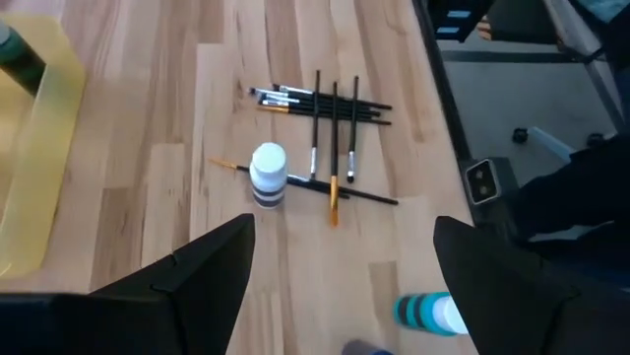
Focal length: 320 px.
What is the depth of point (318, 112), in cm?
38.9
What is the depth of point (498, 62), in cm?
172.5
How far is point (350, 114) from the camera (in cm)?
39.5
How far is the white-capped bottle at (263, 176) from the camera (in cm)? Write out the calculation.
True size ≈ 3.1 cm
Edge pixels: (250, 176), (286, 176)
Size in the image = 286 − 250 = 36 px
Depth = focal length × true size ÷ size in the image = 320 × 3.1 ÷ 36 = 27.6 cm
